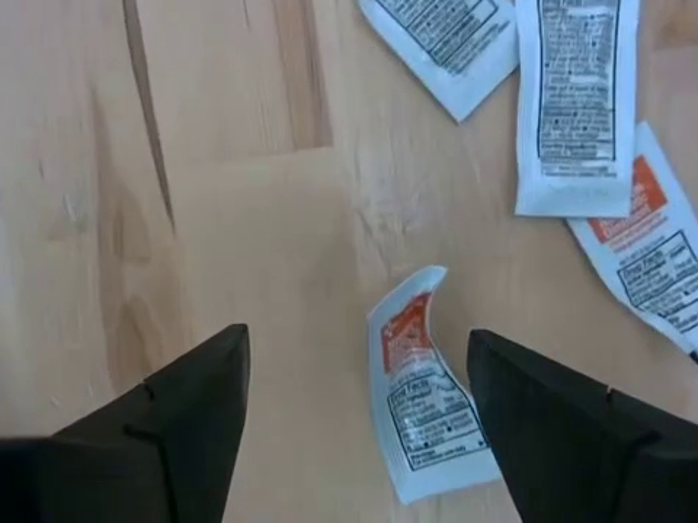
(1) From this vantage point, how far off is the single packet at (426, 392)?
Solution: 128 mm.
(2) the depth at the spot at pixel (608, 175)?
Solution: 127 mm.
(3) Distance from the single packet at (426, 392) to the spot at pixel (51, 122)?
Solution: 119 mm.
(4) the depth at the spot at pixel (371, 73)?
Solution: 121 mm.
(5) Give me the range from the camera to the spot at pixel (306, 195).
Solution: 121 mm.
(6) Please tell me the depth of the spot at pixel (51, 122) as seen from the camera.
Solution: 113 mm.
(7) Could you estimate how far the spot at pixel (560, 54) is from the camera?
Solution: 124 mm.
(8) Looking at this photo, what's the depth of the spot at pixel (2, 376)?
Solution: 116 mm.
